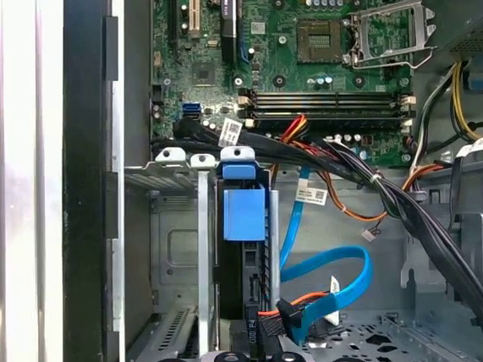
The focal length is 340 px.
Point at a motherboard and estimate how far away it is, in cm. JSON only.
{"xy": [260, 63], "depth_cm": 31.5}
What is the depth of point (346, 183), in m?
0.326
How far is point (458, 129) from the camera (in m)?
0.293
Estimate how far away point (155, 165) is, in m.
0.179
